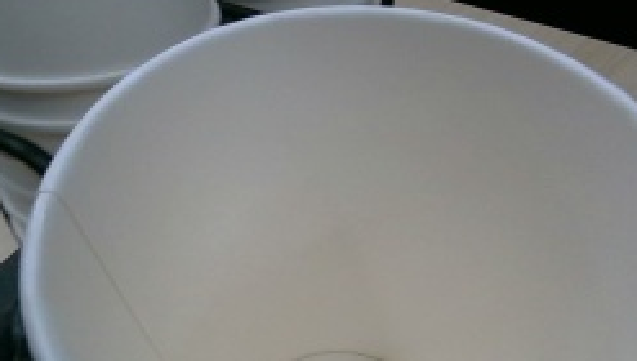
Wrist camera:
<question>Measure how far the point at [486, 168] and the cup at [380, 243] are from each other.</question>
<answer>32 millimetres</answer>
<question>How far into the scene is the cup at [380, 243], counting from the camera?</question>
<answer>118 millimetres</answer>
<question>farther from camera: the point at [223, 16] or the point at [354, 83]?</question>
<answer>The point at [223, 16]</answer>
<question>Is the point at [486, 168] nearer to the camera than the point at [401, 251], or the other way round?</question>
<answer>The point at [486, 168]</answer>
